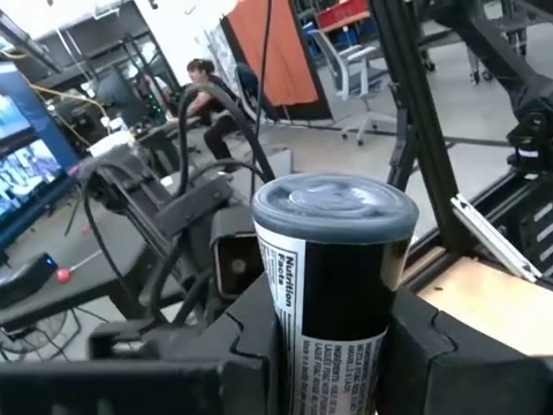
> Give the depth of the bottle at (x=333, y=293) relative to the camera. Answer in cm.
Looks like 6.7cm.
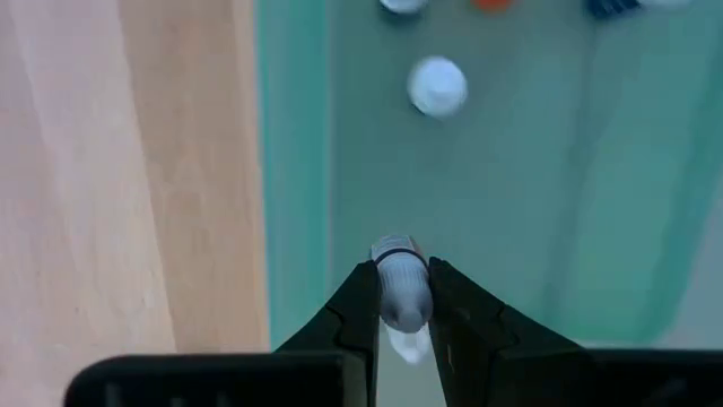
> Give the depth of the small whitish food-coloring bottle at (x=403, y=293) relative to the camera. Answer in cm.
Looks like 9.0cm.
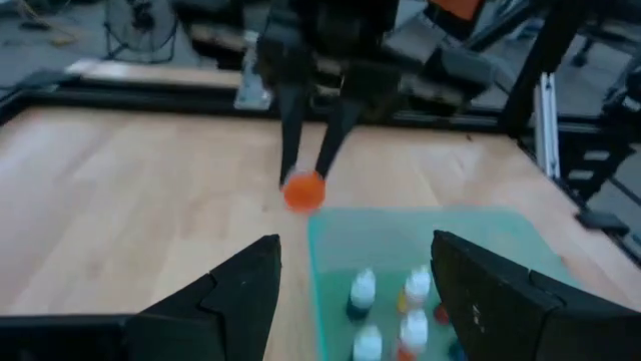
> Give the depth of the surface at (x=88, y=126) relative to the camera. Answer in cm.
Looks like 42.6cm.
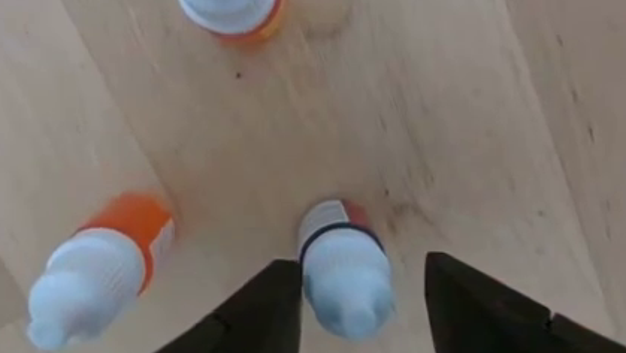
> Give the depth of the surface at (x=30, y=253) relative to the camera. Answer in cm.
Looks like 11.9cm.
